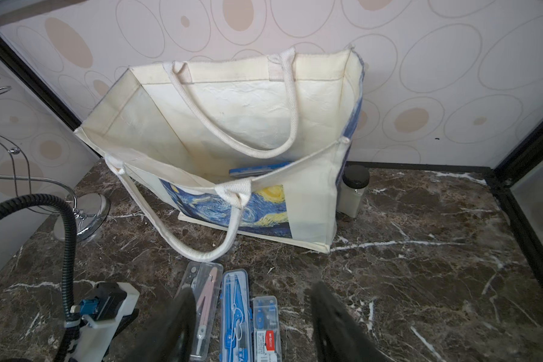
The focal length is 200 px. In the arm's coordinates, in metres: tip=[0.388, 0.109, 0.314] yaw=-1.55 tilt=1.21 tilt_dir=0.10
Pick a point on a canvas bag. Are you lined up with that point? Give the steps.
Canvas bag: pixel (308, 206)
Spot straight below the gripper: (290, 352)
Error right in the picture ~ 0.049 m
Error up in the picture ~ 0.131 m
Picture right, in the arm's axes = (cos(yaw), sin(yaw)) = (cos(-1.55), sin(-1.55)) = (0.021, -1.000)
Picture up, in the arm's axes = (-sin(yaw), cos(yaw)) = (1.000, 0.021)
Move = error right * picture right + error up * picture up = 0.049 * (0.021, -1.000) + 0.131 * (1.000, 0.021) = (0.132, -0.046) m
Goal = tip + move = (0.388, 0.109) + (0.132, -0.046) = (0.520, 0.063) m
Length of the move = sqrt(0.132**2 + (-0.046)**2) = 0.140 m
Lined up (within 0.02 m)? 0.140 >= 0.02, so no
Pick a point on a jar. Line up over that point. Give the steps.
Jar: pixel (351, 194)
Spot straight below the gripper: (290, 352)
Error right in the picture ~ 0.139 m
Error up in the picture ~ 0.206 m
Picture right, in the arm's axes = (cos(yaw), sin(yaw)) = (cos(-1.55), sin(-1.55)) = (0.021, -1.000)
Picture up, in the arm's axes = (-sin(yaw), cos(yaw)) = (1.000, 0.021)
Move = error right * picture right + error up * picture up = 0.139 * (0.021, -1.000) + 0.206 * (1.000, 0.021) = (0.209, -0.135) m
Goal = tip + move = (0.388, 0.109) + (0.209, -0.135) = (0.597, -0.026) m
Length of the move = sqrt(0.209**2 + (-0.135)**2) = 0.249 m
Lined up to begin with (within 0.02 m)? 0.249 >= 0.02, so no
